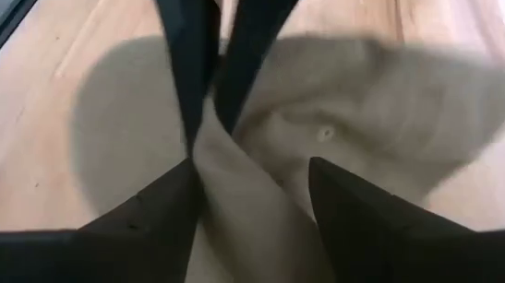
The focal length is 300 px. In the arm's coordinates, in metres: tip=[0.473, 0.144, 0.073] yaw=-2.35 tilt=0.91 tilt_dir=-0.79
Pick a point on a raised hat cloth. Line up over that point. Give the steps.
Raised hat cloth: at (241, 218)
Spot straight below the gripper: (247, 220)
Gap right in the image ≈ -0.006 m
Gap up in the image ≈ -0.019 m
Image right, in the arm's axes = (cos(yaw), sin(yaw)) = (cos(-2.35), sin(-2.35)) = (-0.703, -0.711)
Image up, in the arm's axes = (-sin(yaw), cos(yaw)) = (0.711, -0.703)
Move = gap right · image right + gap up · image up = -0.006 · (-0.703, -0.711) + (-0.019) · (0.711, -0.703) = (-0.009, 0.018) m
Target = tip + move = (0.473, 0.144) + (-0.009, 0.018) = (0.464, 0.162) m
Distance to move = √((-0.009)² + 0.018²) = 0.02012 m
Lined up before moving (within 0.02 m)? 0.02012 ≥ 0.02, so no
